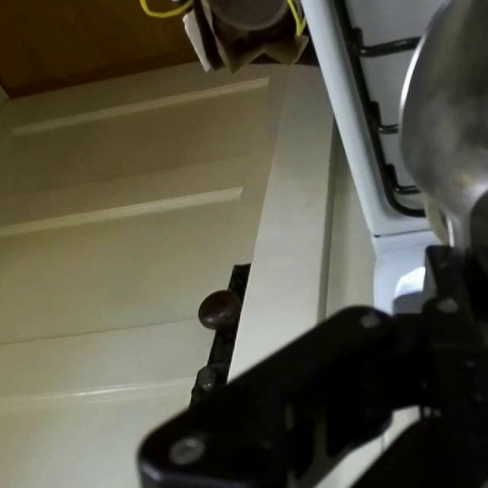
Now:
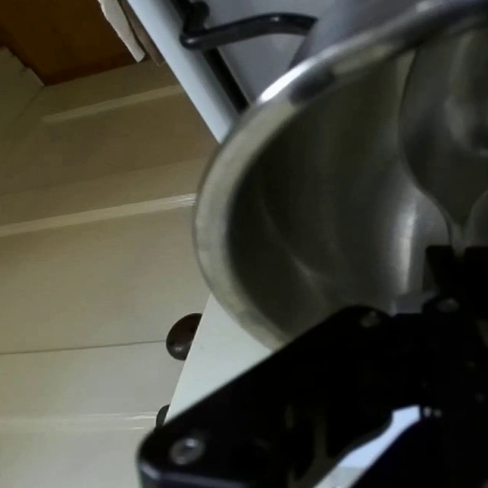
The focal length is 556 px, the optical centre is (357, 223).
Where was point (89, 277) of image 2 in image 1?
[95, 271]
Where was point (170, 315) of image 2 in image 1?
[185, 299]
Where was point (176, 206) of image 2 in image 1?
[174, 207]
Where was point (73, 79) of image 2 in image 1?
[40, 92]
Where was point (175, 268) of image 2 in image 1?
[183, 260]
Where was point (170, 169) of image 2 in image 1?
[161, 175]
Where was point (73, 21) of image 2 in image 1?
[48, 37]
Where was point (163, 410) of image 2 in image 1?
[204, 369]
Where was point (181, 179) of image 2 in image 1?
[175, 184]
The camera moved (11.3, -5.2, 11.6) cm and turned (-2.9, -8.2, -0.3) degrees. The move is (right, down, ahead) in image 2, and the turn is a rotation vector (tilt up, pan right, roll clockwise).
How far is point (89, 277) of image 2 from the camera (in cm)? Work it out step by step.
Match in image 1: (95, 271)
Lens distortion: small
Without the rotation = (95, 271) rotated by (2.9, 8.2, 0.3) degrees = (187, 240)
Shift in x = 187 - 89 = 98 px
Pixels from centre = 187 - 357 = -170 px
Depth = (focal length × move right - pixels from centre × move ahead) / shift = (556 × 11.3 - (-170) × 11.6) / 98 = (6282.8 - (-1972)) / 98 = 8254.8 / 98 = 84.2 cm
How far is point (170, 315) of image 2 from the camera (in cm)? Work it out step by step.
Match in image 1: (185, 299)
Lens distortion: small
Without the rotation = (185, 299) rotated by (2.9, 8.2, 0.3) degrees = (269, 268)
Shift in x = 269 - 170 = 99 px
Pixels from centre = 269 - 357 = -88 px
Depth = (focal length × move right - pixels from centre × move ahead) / shift = (556 × 11.3 - (-88) × 11.6) / 99 = (6282.8 - (-1020.8)) / 99 = 7303.6 / 99 = 73.8 cm
